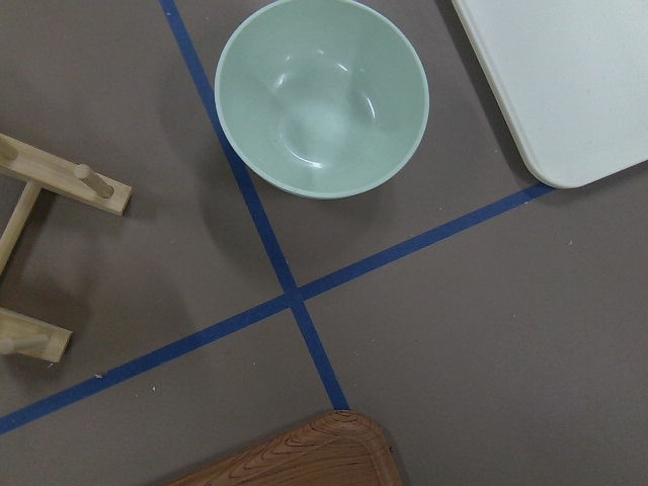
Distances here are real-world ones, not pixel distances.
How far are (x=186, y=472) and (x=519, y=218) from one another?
294 millimetres

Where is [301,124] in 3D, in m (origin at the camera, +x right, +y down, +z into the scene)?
(-0.016, -0.085, 0.331)

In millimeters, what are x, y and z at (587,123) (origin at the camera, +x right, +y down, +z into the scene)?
(209, -97, 371)

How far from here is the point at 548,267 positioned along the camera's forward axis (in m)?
0.353

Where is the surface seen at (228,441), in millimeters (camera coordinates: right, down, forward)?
(-63, 129, 308)

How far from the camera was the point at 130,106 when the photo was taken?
13.06 inches

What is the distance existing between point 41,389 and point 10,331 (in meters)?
0.046

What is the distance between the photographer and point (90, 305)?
1.017 feet

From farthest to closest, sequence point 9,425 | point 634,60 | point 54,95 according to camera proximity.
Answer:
point 634,60 → point 54,95 → point 9,425

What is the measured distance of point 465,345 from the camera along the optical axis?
0.337 m

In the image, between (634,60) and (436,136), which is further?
(634,60)

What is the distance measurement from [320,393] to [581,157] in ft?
0.878

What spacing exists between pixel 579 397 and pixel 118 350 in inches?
12.80

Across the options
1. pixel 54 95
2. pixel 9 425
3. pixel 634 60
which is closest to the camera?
pixel 9 425

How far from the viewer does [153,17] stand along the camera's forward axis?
34.4 cm

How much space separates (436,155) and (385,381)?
170 mm

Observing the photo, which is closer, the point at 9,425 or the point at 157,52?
the point at 9,425

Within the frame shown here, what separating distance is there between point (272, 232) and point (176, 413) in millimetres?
136

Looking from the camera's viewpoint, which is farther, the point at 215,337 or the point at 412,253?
the point at 412,253

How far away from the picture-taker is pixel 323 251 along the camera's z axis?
33.4cm

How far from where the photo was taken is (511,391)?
1.102ft

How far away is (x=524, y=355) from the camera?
341 millimetres

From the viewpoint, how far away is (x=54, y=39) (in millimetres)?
332
